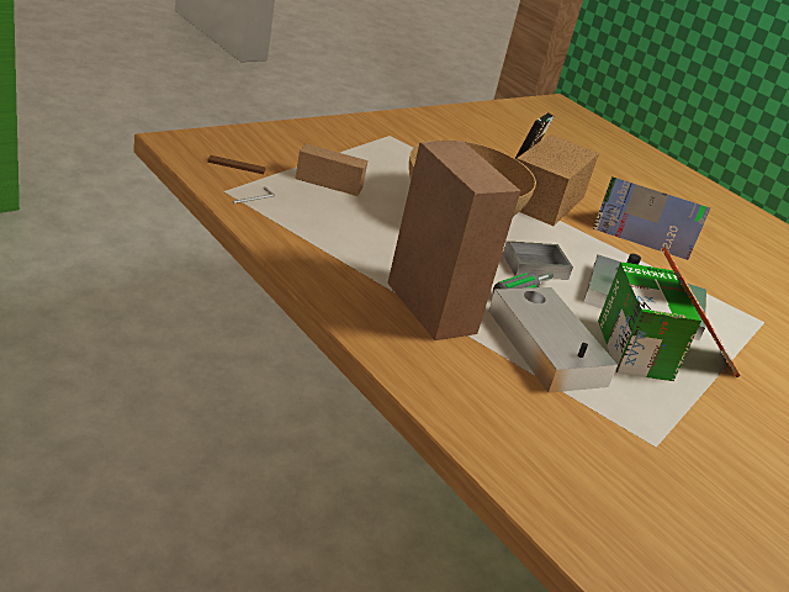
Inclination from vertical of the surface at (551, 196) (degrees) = 0
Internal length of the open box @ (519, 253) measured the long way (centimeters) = 6
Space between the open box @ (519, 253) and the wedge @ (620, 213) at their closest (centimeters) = 12
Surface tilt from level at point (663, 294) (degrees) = 0
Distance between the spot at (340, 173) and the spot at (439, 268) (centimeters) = 30
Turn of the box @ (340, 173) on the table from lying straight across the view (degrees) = 12
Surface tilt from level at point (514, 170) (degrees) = 78
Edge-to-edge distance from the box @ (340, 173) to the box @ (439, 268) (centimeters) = 20
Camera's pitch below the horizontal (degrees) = 32
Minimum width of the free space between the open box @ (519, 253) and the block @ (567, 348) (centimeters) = 6
